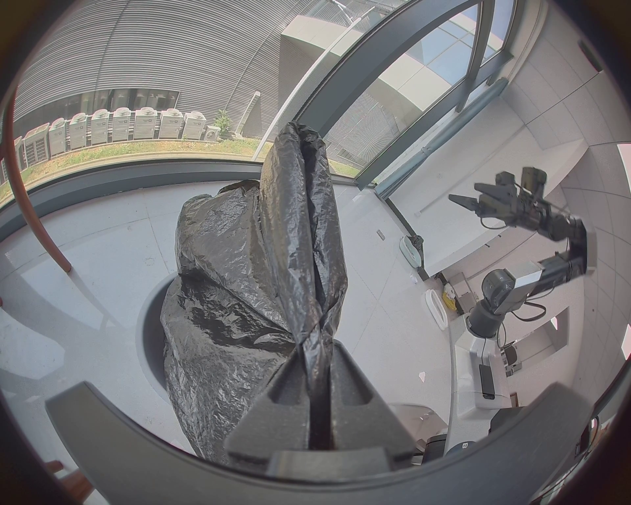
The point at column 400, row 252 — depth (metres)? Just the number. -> 1.828
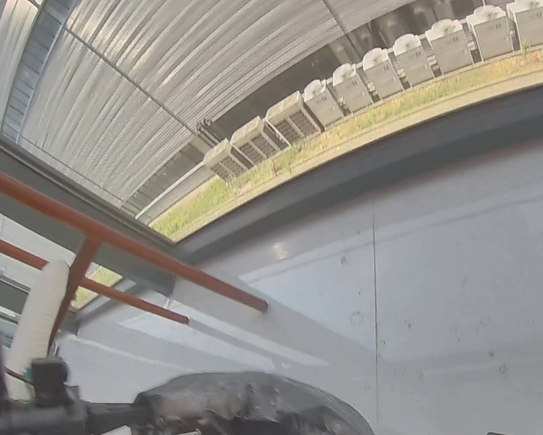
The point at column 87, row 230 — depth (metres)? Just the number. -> 0.472
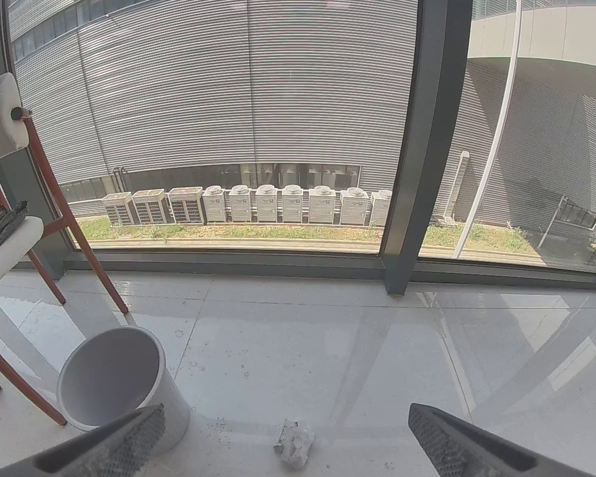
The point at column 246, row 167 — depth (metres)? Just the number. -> 0.861
